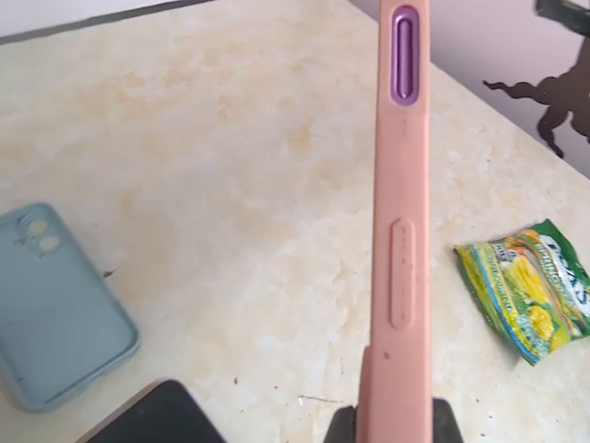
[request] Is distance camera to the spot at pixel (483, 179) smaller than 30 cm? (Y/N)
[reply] N.
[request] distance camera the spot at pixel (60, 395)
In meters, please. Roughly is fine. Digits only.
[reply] 0.34
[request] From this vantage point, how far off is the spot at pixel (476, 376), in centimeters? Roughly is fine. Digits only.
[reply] 40
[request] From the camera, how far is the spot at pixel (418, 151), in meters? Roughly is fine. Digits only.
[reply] 0.08
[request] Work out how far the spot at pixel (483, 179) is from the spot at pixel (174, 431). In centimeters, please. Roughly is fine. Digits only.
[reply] 44
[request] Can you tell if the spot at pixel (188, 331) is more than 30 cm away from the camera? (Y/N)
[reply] Y.
